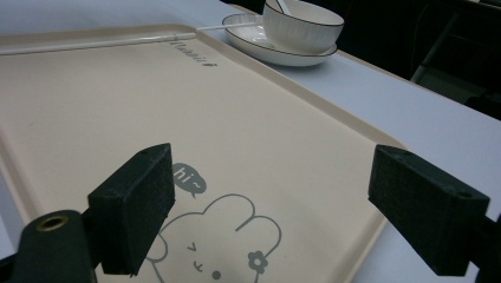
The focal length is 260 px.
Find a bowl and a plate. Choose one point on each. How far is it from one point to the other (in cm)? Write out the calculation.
Bowl: at (305, 32), depth ≈ 32.8 cm
Plate: at (282, 56), depth ≈ 33.6 cm
Offset in the image plane ≈ 4.0 cm
Depth offset = 33.6 - 32.8 = 0.8 cm
Straight-line distance = sqrt(offset in the image plane^2 + depth offset^2) = sqrt(4.0^2 + 0.8^2) = 4.1 cm
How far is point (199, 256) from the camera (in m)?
0.14
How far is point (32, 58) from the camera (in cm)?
26.6
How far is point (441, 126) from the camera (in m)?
0.32
